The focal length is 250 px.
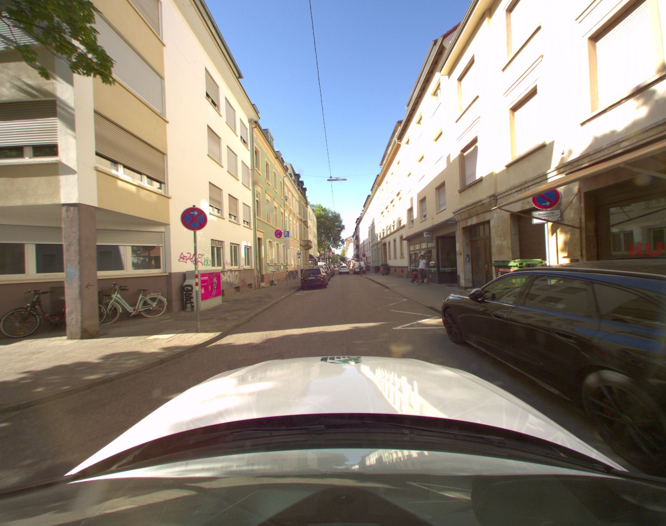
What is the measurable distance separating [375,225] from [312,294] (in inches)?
1032

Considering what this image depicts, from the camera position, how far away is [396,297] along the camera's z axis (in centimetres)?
1132

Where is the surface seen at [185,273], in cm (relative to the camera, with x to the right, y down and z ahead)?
(-578, 46, 944)

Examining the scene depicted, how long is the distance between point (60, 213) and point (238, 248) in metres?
8.45

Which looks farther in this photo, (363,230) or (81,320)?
(363,230)

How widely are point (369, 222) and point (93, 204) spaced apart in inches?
1697

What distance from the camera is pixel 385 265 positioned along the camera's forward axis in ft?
94.2

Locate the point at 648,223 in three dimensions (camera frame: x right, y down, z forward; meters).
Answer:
(6.31, -0.76, 5.06)

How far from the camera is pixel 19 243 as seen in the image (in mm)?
6528

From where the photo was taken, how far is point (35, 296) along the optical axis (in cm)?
662

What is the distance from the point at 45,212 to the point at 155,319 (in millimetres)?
3737

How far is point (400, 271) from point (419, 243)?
618 centimetres

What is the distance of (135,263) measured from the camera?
8.22m

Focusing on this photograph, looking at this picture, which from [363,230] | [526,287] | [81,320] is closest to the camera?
[526,287]

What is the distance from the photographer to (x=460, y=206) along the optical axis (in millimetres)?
11544

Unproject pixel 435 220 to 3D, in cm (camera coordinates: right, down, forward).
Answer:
(572, -239, 1461)

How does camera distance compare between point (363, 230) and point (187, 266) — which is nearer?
point (187, 266)

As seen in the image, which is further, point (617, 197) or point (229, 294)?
point (229, 294)

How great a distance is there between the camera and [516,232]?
8.36 metres

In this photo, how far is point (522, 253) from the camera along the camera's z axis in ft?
27.1

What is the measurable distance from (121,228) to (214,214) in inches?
175

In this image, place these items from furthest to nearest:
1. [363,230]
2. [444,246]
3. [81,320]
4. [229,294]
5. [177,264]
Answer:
[363,230], [444,246], [229,294], [177,264], [81,320]

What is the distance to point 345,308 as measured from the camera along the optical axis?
8851mm
